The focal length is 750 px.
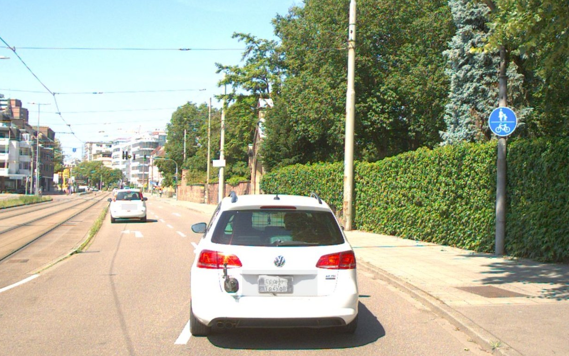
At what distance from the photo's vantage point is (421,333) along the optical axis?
25.7ft

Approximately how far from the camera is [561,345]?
22.2 feet

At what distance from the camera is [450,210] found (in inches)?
768

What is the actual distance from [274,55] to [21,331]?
4292 cm

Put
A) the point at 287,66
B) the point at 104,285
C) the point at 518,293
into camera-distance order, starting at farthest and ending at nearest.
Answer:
the point at 287,66 → the point at 104,285 → the point at 518,293

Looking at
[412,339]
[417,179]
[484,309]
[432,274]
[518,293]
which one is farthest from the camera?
[417,179]

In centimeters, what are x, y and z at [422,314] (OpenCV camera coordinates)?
(167, 158, 906)

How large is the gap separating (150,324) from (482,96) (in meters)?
15.1

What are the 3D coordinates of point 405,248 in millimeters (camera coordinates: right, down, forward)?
(2718, 1504, 16787)

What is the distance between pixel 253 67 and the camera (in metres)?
47.2

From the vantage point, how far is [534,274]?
12144 mm

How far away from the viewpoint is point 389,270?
13.0 meters

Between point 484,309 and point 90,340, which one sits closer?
point 90,340

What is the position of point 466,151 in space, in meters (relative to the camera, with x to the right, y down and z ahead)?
(4.40, -0.60, 17.95)

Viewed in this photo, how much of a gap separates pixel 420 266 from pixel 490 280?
2.24 m

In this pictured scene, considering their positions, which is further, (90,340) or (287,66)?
(287,66)

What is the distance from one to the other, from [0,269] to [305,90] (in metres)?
25.8

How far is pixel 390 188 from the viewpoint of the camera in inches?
936

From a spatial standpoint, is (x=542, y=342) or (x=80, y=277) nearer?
(x=542, y=342)

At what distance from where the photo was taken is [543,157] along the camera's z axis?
1458 cm

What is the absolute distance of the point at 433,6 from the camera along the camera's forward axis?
9999mm

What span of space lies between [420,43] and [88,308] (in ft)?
107

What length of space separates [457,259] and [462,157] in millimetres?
3891
